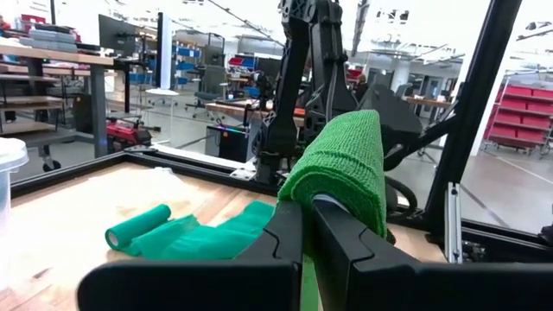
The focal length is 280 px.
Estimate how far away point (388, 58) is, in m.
4.633
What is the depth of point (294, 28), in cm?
49.9
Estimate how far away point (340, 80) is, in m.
0.408
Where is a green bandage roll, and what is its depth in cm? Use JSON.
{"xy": [149, 220], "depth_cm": 42.5}
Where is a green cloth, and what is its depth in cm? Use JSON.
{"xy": [183, 240], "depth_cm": 38.9}
